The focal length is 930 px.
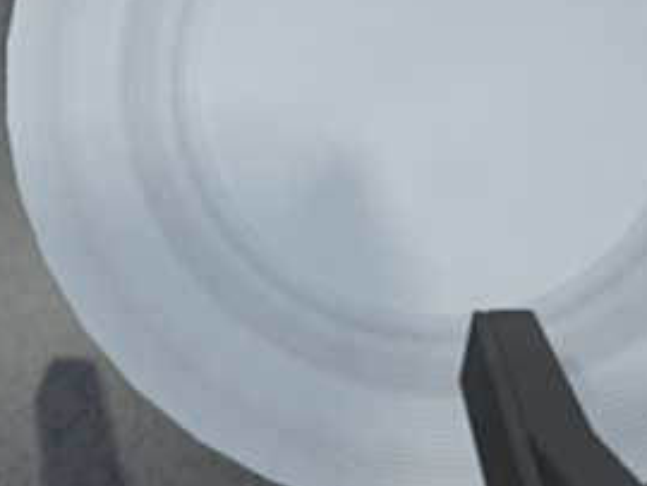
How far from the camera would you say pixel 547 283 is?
0.641 ft

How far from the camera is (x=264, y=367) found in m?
0.18

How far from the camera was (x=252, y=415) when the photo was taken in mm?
180

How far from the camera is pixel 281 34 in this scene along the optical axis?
201mm

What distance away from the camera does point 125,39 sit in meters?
0.19

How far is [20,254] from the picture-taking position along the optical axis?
7.73 inches

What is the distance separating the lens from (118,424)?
0.19 meters

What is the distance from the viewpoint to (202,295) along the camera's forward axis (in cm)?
18.6
